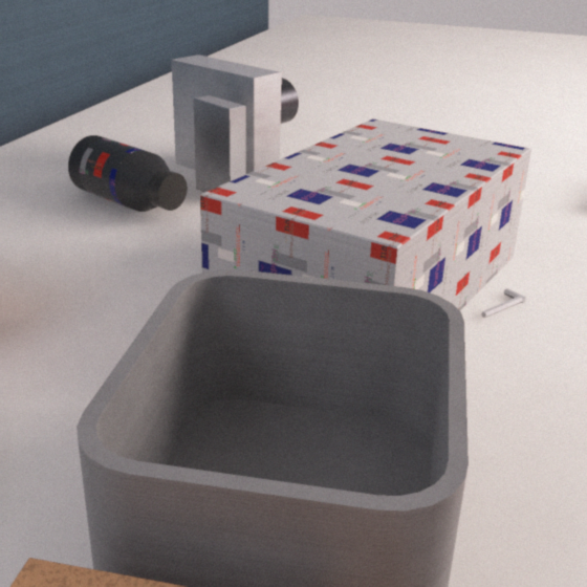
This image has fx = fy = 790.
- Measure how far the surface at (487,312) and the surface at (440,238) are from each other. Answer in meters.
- 0.085 metres
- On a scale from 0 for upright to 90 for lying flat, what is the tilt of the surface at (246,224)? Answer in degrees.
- 0°
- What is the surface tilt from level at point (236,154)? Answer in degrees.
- 90°
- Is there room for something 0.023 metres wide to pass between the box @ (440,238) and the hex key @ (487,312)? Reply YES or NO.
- NO
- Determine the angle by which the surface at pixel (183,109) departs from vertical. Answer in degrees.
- 0°
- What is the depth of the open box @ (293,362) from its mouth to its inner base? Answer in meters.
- 0.069 metres
